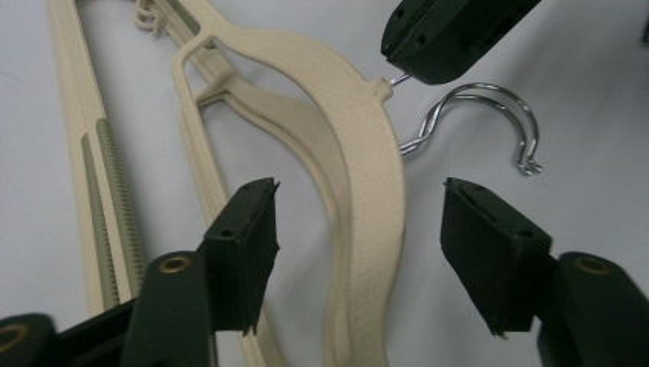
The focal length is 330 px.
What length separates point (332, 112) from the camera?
10.6 centimetres

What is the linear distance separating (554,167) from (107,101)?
0.233 metres

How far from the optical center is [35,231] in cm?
15.7

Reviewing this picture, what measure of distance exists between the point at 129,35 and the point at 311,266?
0.185 metres

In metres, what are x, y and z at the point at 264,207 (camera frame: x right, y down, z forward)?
(-0.016, 0.006, 0.085)

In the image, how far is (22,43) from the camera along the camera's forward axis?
8.32 inches

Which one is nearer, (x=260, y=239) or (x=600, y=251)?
(x=260, y=239)

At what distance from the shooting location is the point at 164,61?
19.5 cm

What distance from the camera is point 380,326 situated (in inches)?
3.80

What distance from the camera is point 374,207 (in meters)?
0.096

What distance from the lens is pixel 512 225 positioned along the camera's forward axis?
0.071m

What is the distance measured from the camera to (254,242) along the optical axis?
7.7 cm

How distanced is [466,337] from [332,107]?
9.8 centimetres

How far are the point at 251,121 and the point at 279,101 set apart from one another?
0.018 m

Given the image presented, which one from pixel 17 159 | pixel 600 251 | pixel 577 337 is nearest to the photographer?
pixel 577 337

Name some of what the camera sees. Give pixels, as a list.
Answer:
- clothes hanger [368,153]

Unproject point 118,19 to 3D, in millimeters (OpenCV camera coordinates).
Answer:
(-134, -107, 213)

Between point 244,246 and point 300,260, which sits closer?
point 244,246
